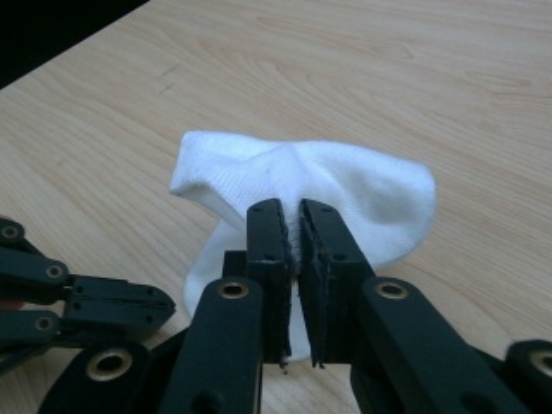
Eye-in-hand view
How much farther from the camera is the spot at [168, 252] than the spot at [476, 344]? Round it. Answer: Roughly 5 cm
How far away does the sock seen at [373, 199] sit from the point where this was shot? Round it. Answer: Roughly 12 cm
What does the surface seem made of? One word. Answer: Wood
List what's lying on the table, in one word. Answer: Sock
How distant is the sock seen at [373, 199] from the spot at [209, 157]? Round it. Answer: Roughly 6 cm
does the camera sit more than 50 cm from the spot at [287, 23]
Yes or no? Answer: No
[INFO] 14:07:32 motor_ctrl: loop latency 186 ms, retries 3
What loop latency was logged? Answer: The logged loop latency was 186 ms.
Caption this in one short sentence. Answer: A black robot gripper reaches a white sock on a wooden table, with another gripper at the left.
